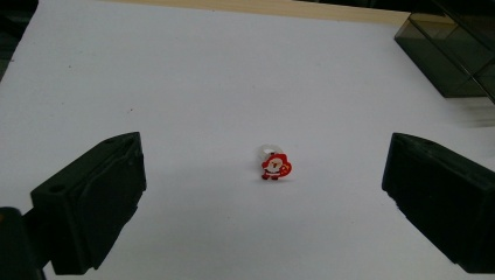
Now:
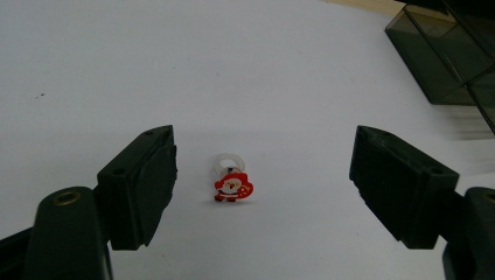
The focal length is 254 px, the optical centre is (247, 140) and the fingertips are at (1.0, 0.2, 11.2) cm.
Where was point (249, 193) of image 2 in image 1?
[288, 171]
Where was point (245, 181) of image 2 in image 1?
[285, 160]
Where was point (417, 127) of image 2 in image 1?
[431, 119]
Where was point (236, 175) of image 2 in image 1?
[278, 155]
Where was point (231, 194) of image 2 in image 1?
[275, 172]
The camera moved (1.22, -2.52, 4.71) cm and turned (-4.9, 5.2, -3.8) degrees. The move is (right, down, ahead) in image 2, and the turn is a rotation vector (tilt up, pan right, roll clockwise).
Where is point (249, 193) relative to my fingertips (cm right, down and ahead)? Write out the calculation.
In image 1: (288, 171)
Lens distortion: small
Without the rotation = (288, 171) rotated by (4.9, -5.2, 3.8) degrees = (263, 151)
Shift in y = 151 − 193 = -42 px
Pixels from centre = 151 − 140 = 11 px
Depth = (focal length × move down − pixels from centre × move ahead) / shift = (254 × (-2.52) − 11 × 4.71) / (-42) = (-640.08 − 51.81) / (-42) = -691.89 / (-42) = 16.5 cm
Right of the camera = (x − centre x) × depth / focal length = (249 − 247) × 16.5 / 254 = 0.1 cm
Down from the camera = (y − centre y) × depth / focal length = (193 − 140) × 16.5 / 254 = 3.4 cm
From the fingertips = (right, down, depth) − fingertips = (0.1, 3.4, 16.5) − (1.0, 0.2, 11.2) = (-0.9, 3.2, 5.3) cm
Between the fingers? no
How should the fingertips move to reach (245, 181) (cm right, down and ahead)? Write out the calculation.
In image 1: (285, 160)
Lens distortion: small
Without the rotation = (285, 160) rotated by (4.9, -5.2, 3.8) degrees = (261, 140)
Shift in y = 140 − 181 = -41 px
Pixels from centre = 140 − 140 = 0 px
Depth = (focal length × move down − pixels from centre × move ahead) / shift = (254 × (-2.52) − 0 × 4.71) / (-41) = (-640.08 − 0) / (-41) = -640.08 / (-41) = 15.6 cm
Right of the camera = (x − centre x) × depth / focal length = (245 − 247) × 15.6 / 254 = -0.1 cm
Down from the camera = (y − centre y) × depth / focal length = (181 − 140) × 15.6 / 254 = 2.5 cm
From the fingertips = (right, down, depth) − fingertips = (-0.1, 2.5, 15.6) − (1.0, 0.2, 11.2) = (-1.1, 2.3, 4.4) cm
Between the fingers? no
